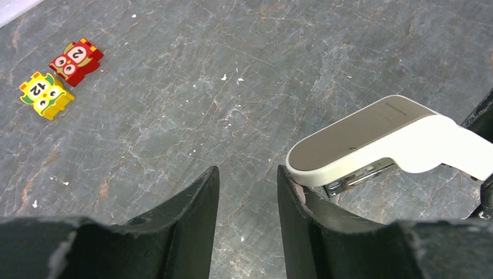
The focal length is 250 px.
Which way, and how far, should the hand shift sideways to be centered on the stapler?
right 6.0 centimeters
